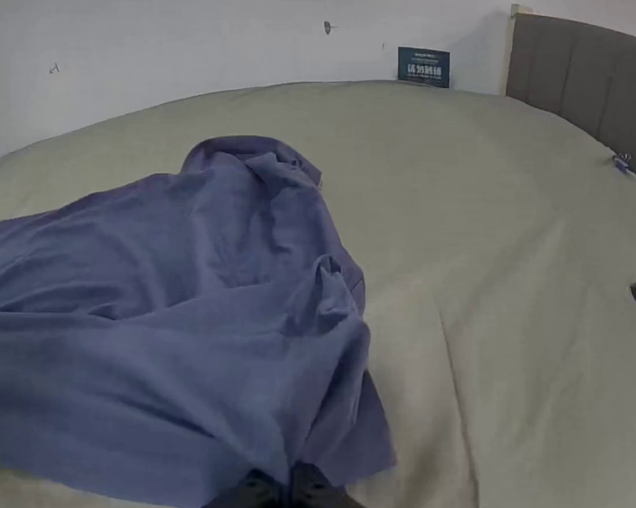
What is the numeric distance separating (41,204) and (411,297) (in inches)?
22.42

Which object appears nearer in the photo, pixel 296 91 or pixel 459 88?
pixel 296 91

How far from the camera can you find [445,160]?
41.7 centimetres

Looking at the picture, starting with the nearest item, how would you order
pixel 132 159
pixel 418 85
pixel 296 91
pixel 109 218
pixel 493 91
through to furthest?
pixel 109 218 < pixel 132 159 < pixel 296 91 < pixel 418 85 < pixel 493 91

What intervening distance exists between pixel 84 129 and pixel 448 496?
1320mm

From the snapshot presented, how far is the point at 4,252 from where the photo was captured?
0.933ft

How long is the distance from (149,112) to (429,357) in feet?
3.250

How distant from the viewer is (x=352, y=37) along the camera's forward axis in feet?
3.023

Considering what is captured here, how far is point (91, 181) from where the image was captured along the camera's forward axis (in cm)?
45.2

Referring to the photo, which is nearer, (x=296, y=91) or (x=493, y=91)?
(x=296, y=91)

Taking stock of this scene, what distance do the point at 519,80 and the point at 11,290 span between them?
123.1cm

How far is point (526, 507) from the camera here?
122 mm

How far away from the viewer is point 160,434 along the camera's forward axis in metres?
0.145

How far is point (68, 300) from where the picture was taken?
224 millimetres

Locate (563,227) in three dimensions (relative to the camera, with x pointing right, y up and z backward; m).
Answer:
(0.274, 0.044, -0.307)

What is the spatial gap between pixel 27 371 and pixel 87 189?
0.353 meters

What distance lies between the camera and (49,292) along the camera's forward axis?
0.226 m

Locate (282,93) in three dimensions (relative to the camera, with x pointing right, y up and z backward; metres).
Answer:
(-0.084, 0.422, -0.801)

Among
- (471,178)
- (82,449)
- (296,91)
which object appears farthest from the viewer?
(296,91)

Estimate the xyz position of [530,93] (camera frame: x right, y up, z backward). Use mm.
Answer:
(602, 486, -762)

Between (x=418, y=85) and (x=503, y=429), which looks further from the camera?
(x=418, y=85)

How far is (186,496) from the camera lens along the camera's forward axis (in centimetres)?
12.6

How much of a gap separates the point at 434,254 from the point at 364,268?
65mm
